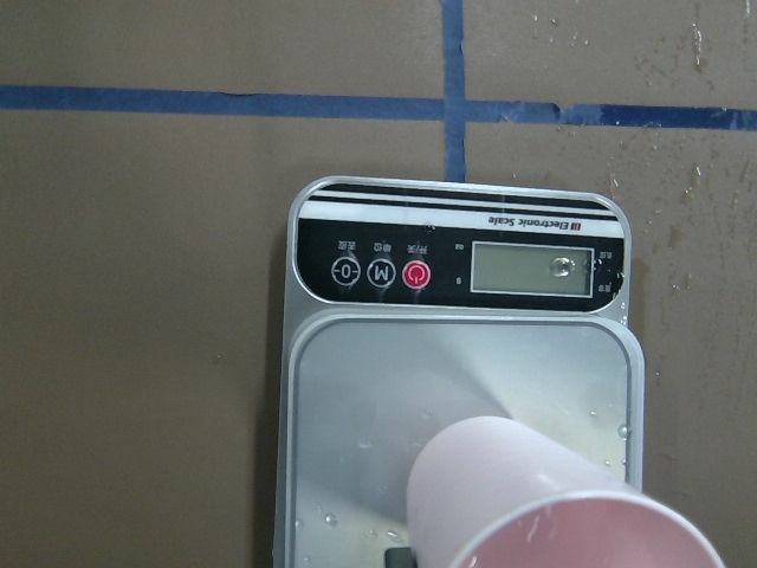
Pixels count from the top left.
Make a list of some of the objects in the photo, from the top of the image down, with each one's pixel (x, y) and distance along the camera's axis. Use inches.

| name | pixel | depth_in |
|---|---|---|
| blue tape | [11, 96] | 8.9 |
| blue tape | [454, 104] | 9.9 |
| blue tape | [602, 115] | 10.2 |
| silver electronic scale | [414, 310] | 8.7 |

